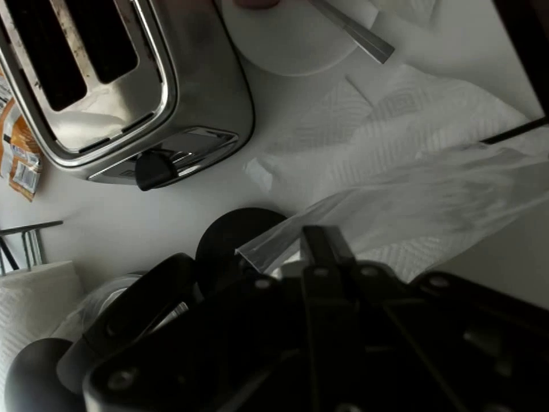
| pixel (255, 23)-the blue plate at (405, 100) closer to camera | no blue plate in view |
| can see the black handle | YES |
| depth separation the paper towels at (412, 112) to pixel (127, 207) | 0.075 m |
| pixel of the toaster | (116, 86) |
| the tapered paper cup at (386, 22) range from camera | no tapered paper cup visible |
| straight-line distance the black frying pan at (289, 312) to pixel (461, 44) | black frying pan not visible |
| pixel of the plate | (299, 45) |
